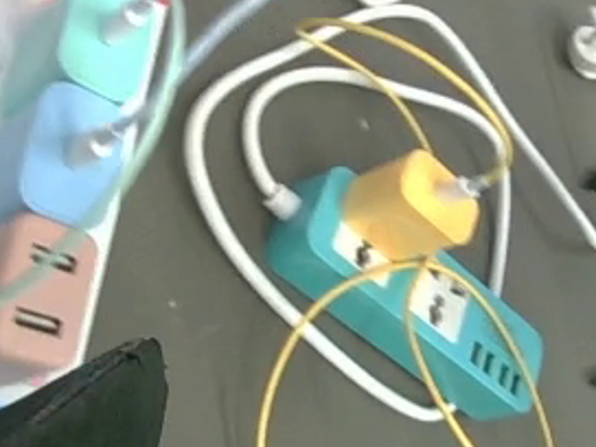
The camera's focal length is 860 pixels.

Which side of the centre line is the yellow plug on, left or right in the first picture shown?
right
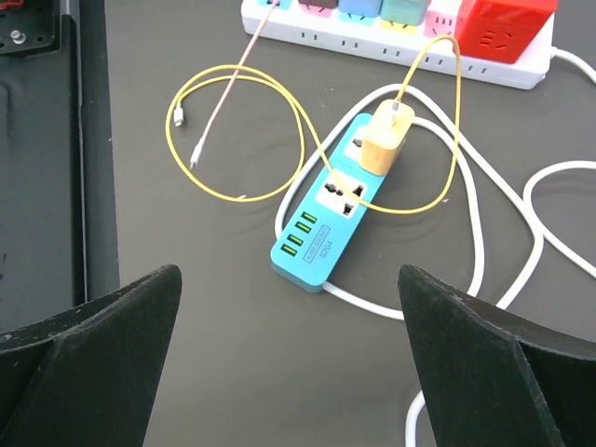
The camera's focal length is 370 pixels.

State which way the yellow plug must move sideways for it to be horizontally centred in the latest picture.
left
